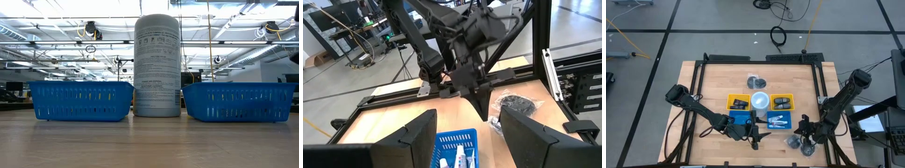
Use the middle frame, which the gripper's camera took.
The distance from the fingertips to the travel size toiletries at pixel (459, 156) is 26.3cm.
